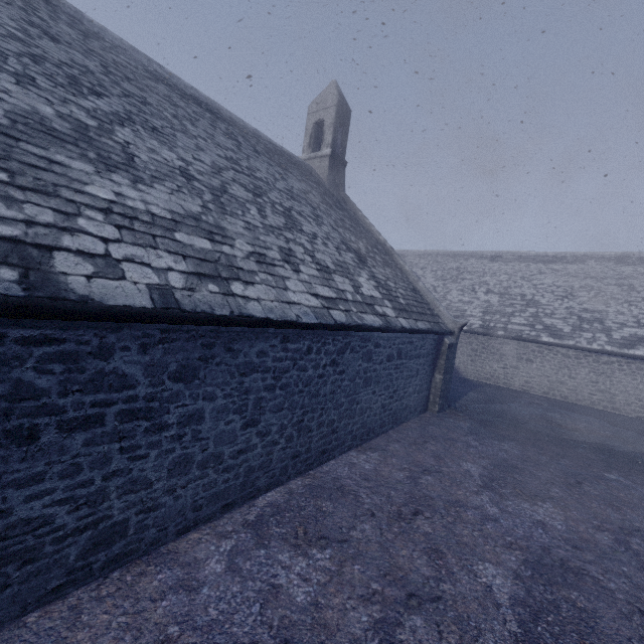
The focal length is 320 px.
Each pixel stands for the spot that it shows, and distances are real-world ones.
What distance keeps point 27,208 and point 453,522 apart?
22.4ft

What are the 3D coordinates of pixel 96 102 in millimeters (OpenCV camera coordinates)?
(-3609, -3513, 5145)

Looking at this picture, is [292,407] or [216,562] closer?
[216,562]

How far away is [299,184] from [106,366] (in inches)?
353

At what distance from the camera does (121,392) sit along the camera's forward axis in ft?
10.8

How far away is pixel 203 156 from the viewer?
6668 mm

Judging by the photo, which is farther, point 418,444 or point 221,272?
point 418,444

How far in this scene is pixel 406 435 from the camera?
8.69 meters

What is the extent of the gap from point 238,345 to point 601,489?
8.45 metres

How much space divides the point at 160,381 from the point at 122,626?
2209mm

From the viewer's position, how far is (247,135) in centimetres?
1039

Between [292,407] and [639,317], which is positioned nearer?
[292,407]

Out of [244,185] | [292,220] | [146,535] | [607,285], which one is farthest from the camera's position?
[607,285]

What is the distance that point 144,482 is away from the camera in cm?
361

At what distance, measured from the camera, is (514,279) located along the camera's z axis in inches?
858

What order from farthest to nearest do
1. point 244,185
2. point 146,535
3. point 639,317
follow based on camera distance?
point 639,317
point 244,185
point 146,535

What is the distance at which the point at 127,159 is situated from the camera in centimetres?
469

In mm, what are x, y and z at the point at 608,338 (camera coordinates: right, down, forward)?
(14294, 829, 16078)

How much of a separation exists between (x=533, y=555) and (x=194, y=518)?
4.81 meters

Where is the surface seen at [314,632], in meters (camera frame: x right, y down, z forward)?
(-0.07, 3.01, 3.13)

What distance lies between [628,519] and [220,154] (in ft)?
36.4

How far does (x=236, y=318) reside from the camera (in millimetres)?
4059

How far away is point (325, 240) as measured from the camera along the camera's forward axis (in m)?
8.52
